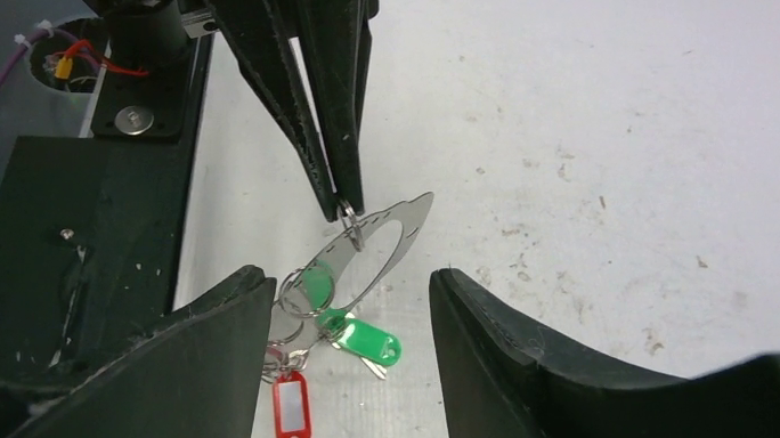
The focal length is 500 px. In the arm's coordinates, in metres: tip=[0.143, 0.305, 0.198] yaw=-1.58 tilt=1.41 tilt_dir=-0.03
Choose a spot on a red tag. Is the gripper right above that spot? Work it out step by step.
Red tag: pixel (290, 390)
Going straight down, the gripper lands at: (319, 404)
Error right in the picture ≈ -0.020 m
Error up in the picture ≈ 0.009 m
Picture right, in the arm's axes = (cos(yaw), sin(yaw)) = (cos(-1.58), sin(-1.58)) = (-0.009, -1.000)
Picture up, in the arm's axes = (-sin(yaw), cos(yaw)) = (1.000, -0.009)
Move = error right · picture right + error up · picture up = -0.020 · (-0.009, -1.000) + 0.009 · (1.000, -0.009) = (0.009, 0.020) m
Target = tip + move = (0.143, 0.305) + (0.009, 0.020) = (0.152, 0.325) m
Distance to move = √(0.009² + 0.020²) = 0.022 m
Lined up (within 0.02 m)? 0.022 ≥ 0.02, so no
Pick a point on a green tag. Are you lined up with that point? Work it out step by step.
Green tag: pixel (364, 339)
Going straight down, the gripper lands at: (319, 404)
Error right in the picture ≈ 0.029 m
Error up in the picture ≈ 0.042 m
Picture right, in the arm's axes = (cos(yaw), sin(yaw)) = (cos(-1.58), sin(-1.58)) = (-0.009, -1.000)
Picture up, in the arm's axes = (-sin(yaw), cos(yaw)) = (1.000, -0.009)
Move = error right · picture right + error up · picture up = 0.029 · (-0.009, -1.000) + 0.042 · (1.000, -0.009) = (0.042, -0.029) m
Target = tip + move = (0.143, 0.305) + (0.042, -0.029) = (0.185, 0.276) m
Distance to move = √(0.042² + (-0.029)²) = 0.051 m
Lined up (within 0.02 m)? 0.051 ≥ 0.02, so no
